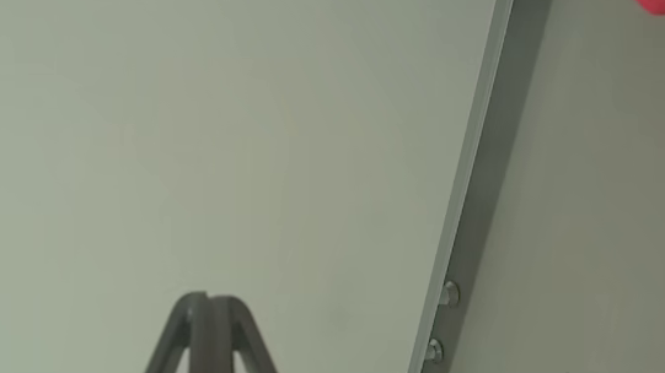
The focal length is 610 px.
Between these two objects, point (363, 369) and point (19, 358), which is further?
point (363, 369)

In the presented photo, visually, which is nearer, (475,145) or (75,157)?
(75,157)

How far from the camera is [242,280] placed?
0.775 meters

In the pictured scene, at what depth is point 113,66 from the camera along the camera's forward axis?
64.6 cm

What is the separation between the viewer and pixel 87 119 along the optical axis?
65.2 cm

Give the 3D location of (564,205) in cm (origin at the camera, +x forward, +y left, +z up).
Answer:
(69.8, -23.4, -2.4)

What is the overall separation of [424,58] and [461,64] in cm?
4.4

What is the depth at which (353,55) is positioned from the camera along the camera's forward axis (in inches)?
28.35

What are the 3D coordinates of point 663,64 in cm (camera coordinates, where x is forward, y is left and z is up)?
(60.2, -27.0, 9.6)

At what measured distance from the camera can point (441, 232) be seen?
0.838 m

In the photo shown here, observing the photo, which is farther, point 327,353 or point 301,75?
point 327,353

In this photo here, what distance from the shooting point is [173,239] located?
72.8 cm

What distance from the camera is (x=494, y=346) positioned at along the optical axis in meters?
0.787

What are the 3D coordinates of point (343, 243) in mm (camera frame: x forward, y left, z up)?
(802, -15, -73)

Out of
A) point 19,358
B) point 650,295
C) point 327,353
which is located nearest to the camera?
point 650,295

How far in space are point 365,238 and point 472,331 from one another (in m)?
0.187

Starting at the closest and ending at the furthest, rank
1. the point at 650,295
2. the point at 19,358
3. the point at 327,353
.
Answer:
the point at 650,295
the point at 19,358
the point at 327,353

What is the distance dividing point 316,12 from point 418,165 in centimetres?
22.0

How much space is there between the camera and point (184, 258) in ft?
2.425

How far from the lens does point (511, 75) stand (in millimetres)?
797

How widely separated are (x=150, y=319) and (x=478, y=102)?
472mm

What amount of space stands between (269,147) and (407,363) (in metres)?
0.396

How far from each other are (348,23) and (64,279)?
0.434 m
